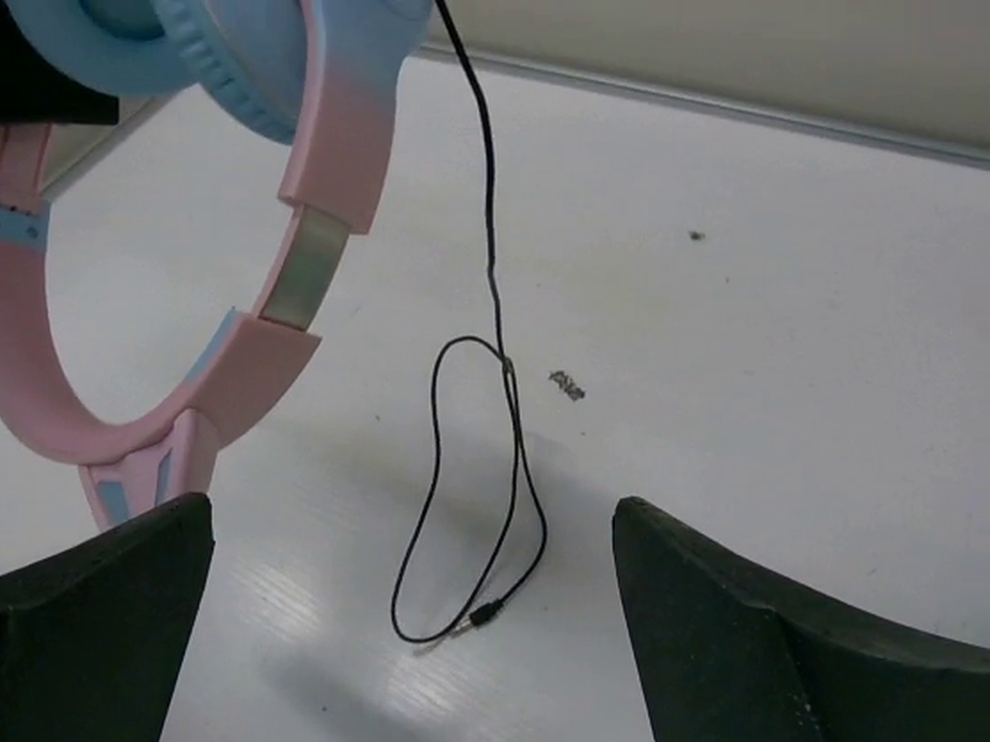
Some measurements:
To tow the headphones at x=323, y=63 toward the nearer side edge of the picture, do you pull it left?
1) no
2) yes
2
For someone standing behind the camera and looking the same way, is the ear cup at x=239, y=45 to their right or left?
1) left
2) right
1
